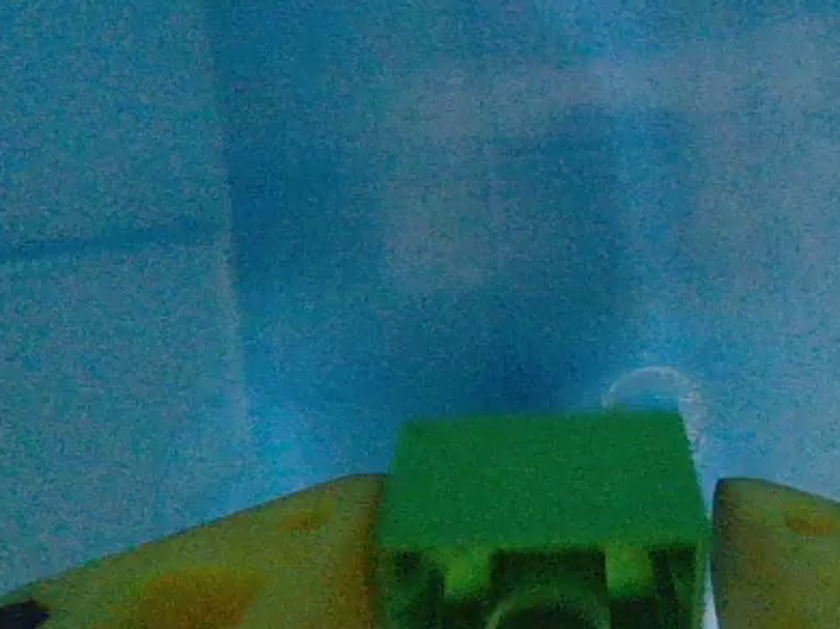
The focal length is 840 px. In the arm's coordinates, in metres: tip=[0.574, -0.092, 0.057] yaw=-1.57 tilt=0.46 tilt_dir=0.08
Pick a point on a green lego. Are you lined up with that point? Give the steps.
Green lego: at (543, 539)
Where the gripper would land: (551, 521)
Gap right in the image ≈ -0.001 m
Gap up in the image ≈ 0.003 m
Image right, in the arm's axes = (cos(yaw), sin(yaw)) = (cos(-1.57), sin(-1.57)) = (0.001, -1.000)
Image up, in the arm's axes = (-sin(yaw), cos(yaw)) = (1.000, 0.001)
Move = gap right * image right + gap up * image up = -0.001 * (0.001, -1.000) + 0.003 * (1.000, 0.001) = (0.003, 0.001) m
Target = tip + move = (0.574, -0.092) + (0.003, 0.001) = (0.577, -0.091) m
Length of the move = sqrt(0.003^2 + 0.001^2) = 0.003 m
Lined up (within 0.02 m)? 0.003 < 0.02, so yes
